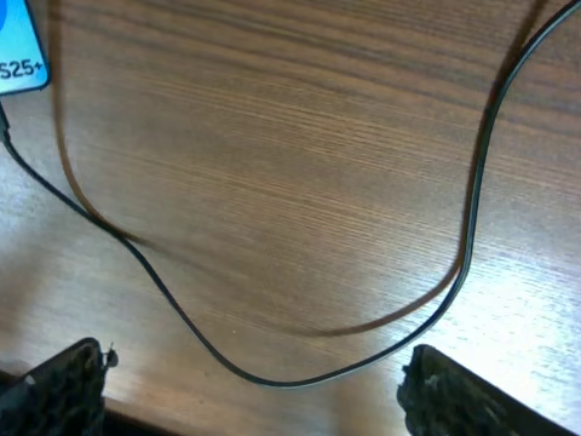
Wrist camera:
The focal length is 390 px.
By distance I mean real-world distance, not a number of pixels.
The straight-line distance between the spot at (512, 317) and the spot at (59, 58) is 12.8 in.
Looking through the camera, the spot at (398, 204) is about 9.3 in away.
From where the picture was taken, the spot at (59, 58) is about 9.4 in away.
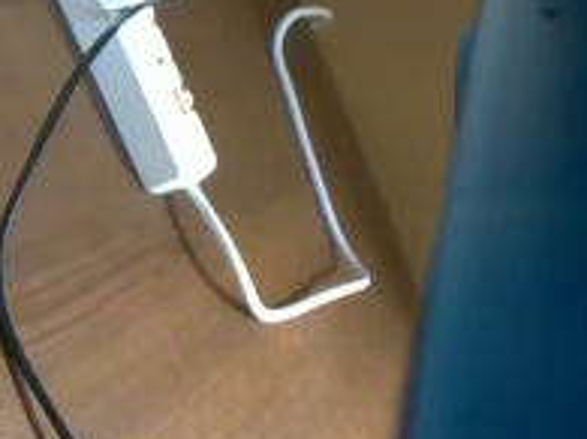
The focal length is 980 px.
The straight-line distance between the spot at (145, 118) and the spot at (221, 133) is 5.1 in.
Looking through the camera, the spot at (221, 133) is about 28.2 in away.
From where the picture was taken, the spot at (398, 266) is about 38.5 in away.
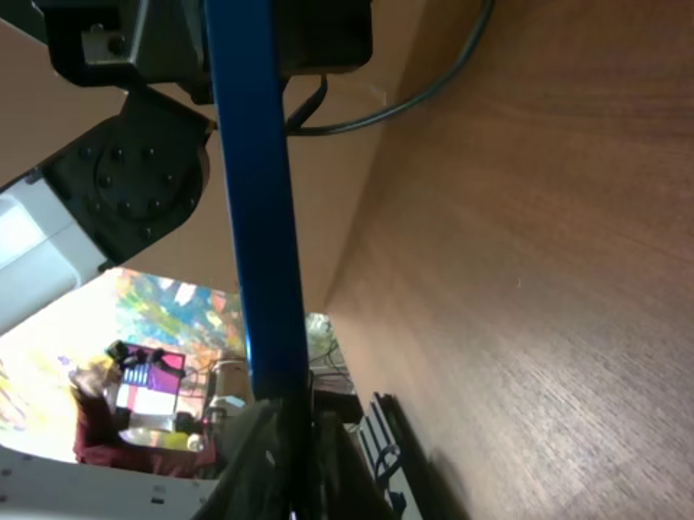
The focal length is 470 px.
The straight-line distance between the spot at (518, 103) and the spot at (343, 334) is 17.5 in.
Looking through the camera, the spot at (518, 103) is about 17.4 in away.
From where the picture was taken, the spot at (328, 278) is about 34.0 in away.
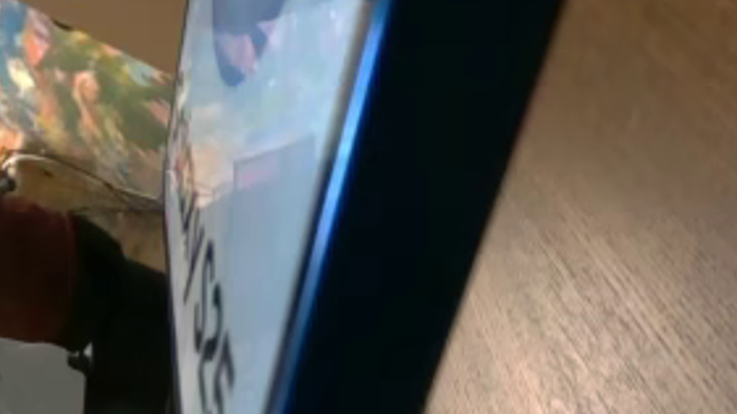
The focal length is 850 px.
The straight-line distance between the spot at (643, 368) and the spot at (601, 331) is 1.0 in.
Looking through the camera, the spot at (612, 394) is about 13.4 in away.
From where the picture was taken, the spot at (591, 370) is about 13.9 in away.
